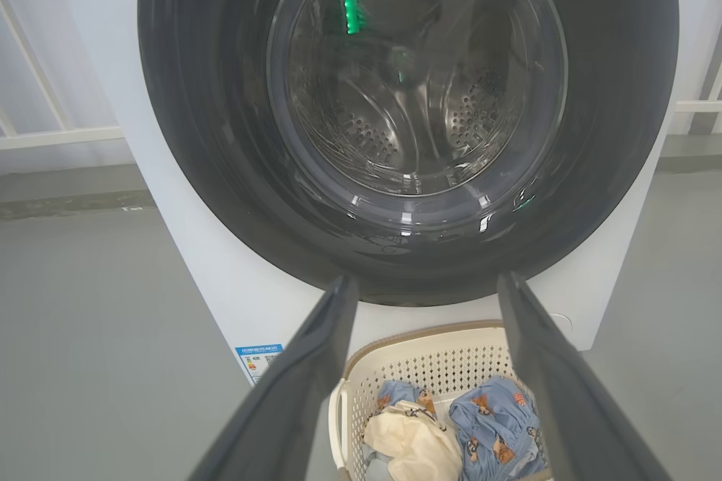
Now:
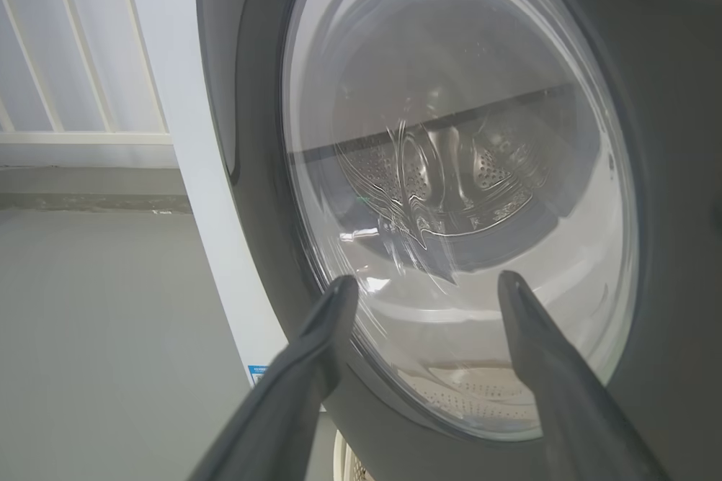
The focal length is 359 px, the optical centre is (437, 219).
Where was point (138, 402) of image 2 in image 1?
[132, 399]
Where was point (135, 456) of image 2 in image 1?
[135, 450]
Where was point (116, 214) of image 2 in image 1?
[85, 215]
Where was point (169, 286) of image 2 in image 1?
[150, 283]
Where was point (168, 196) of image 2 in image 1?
[136, 192]
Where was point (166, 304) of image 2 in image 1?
[149, 300]
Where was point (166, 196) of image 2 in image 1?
[135, 191]
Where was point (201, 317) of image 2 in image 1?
[186, 309]
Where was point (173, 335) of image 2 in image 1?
[159, 330]
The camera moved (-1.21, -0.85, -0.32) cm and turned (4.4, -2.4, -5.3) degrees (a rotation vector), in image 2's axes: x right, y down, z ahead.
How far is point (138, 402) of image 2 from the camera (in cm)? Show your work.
In image 1: (132, 399)
Lens distortion: too large to triangulate
Estimated depth ~ 55.7 cm
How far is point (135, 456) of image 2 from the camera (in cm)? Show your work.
In image 1: (135, 450)
Lens distortion: too large to triangulate
Estimated depth ~ 48.4 cm
